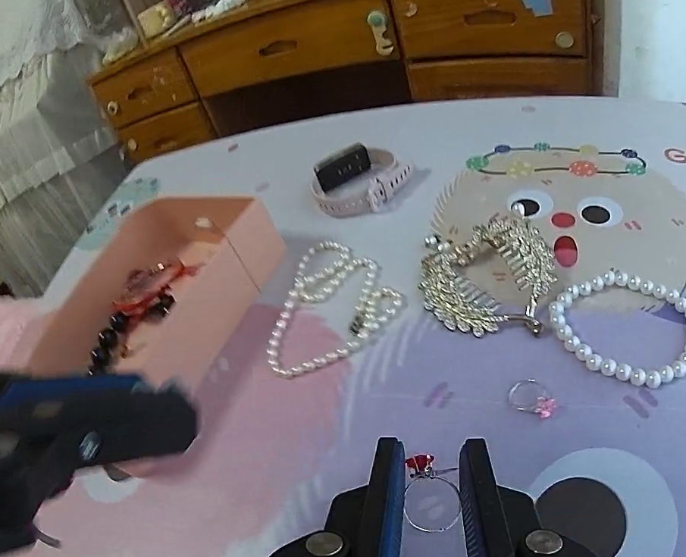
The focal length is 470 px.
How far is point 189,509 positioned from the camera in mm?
210

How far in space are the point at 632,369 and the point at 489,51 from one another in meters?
0.731

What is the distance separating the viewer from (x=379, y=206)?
32.2 cm

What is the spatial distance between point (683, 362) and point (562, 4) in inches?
27.95

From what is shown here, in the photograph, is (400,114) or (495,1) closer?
(400,114)

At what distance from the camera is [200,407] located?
0.252m

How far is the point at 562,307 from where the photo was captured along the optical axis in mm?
214

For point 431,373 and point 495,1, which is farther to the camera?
point 495,1

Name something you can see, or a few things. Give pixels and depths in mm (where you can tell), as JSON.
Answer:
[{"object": "gold hair comb", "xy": [484, 276], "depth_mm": 250}, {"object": "pink watch", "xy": [362, 186]}, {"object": "pink-stone ring", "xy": [534, 401]}, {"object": "red stone", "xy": [431, 492], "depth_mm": 179}, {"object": "pink tray", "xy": [257, 253], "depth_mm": 294}, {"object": "pearl necklace", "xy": [325, 306]}]

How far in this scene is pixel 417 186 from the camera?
32.7cm

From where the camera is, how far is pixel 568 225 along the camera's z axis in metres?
0.259

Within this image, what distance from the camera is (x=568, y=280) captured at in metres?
0.231

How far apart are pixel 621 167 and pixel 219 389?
11.86 inches

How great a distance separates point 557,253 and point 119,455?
0.773ft

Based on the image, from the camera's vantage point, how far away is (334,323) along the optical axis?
0.262 meters

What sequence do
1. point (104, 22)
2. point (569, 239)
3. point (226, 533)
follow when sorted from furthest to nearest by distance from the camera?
point (104, 22) > point (569, 239) > point (226, 533)

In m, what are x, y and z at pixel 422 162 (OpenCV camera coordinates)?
(0.058, -0.089, 0.347)

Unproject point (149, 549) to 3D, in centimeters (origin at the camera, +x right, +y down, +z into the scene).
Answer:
(-10.8, 13.4, 20.1)
